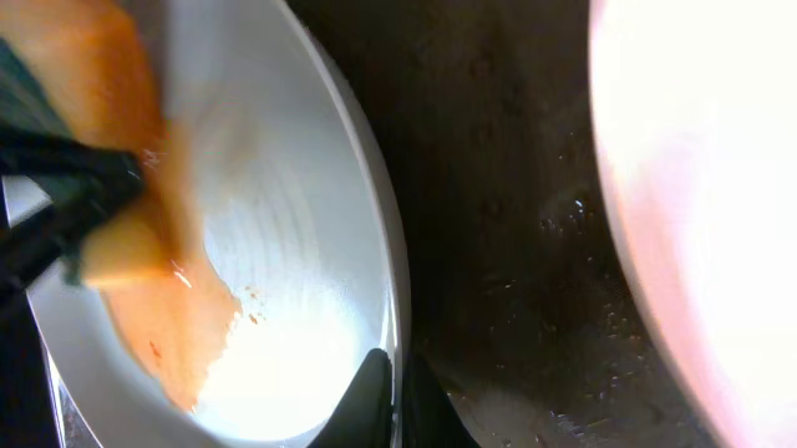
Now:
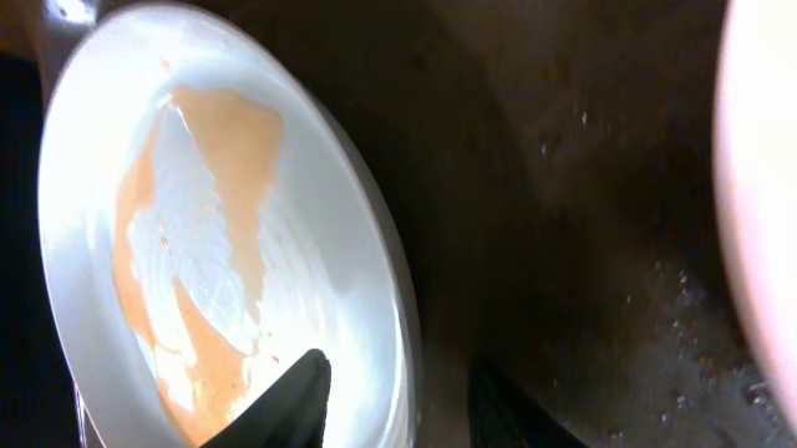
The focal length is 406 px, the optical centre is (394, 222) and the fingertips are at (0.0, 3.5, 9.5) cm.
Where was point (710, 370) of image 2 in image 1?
[639, 347]
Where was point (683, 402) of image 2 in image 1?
[616, 381]
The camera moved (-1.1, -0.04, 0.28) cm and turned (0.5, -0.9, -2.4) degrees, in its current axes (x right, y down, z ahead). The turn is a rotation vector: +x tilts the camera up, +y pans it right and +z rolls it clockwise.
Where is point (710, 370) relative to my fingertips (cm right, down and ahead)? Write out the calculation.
Same point in image 1: (639, 347)
Lens distortion: small
With the camera's turn undone = (639, 347) rotated by (-0.5, 0.9, 2.4) degrees = (643, 363)
Parallax in x = 643 − 710 = -67 px
Pixels from centre = 643 − 394 = 249 px
Depth = (focal length × move right − pixels from centre × move ahead) / parallax = (406 × (-1.1) − 249 × 0.28) / (-67) = (-446.6 − 69.72) / (-67) = -516.32 / (-67) = 7.7 cm
Right of the camera = (x − centre x) × depth / focal length = (710 − 394) × 7.7 / 406 = 6.0 cm
Down from the camera = (y − centre y) × depth / focal length = (370 − 222) × 7.7 / 406 = 2.8 cm
From the fingertips = (right, down, depth) − fingertips = (6.0, 2.8, 7.7) − (0.0, 3.5, 9.5) = (6.0, -0.7, -1.8) cm
Would the fingertips close on that exact spot? no
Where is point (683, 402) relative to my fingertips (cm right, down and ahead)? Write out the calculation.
Same point in image 1: (616, 381)
Lens distortion: small
With the camera's turn undone = (616, 381) rotated by (-0.5, 0.9, 2.4) degrees = (618, 396)
Parallax in x = 618 − 683 = -65 px
Pixels from centre = 618 − 394 = 224 px
Depth = (focal length × move right − pixels from centre × move ahead) / parallax = (406 × (-1.1) − 224 × 0.28) / (-65) = (-446.6 − 62.72) / (-65) = -509.32 / (-65) = 7.8 cm
Right of the camera = (x − centre x) × depth / focal length = (683 − 394) × 7.8 / 406 = 5.6 cm
Down from the camera = (y − centre y) × depth / focal length = (402 − 222) × 7.8 / 406 = 3.5 cm
From the fingertips = (right, down, depth) − fingertips = (5.6, 3.5, 7.8) − (0.0, 3.5, 9.5) = (5.6, 0.0, -1.7) cm
Would the fingertips close on that exact spot? no
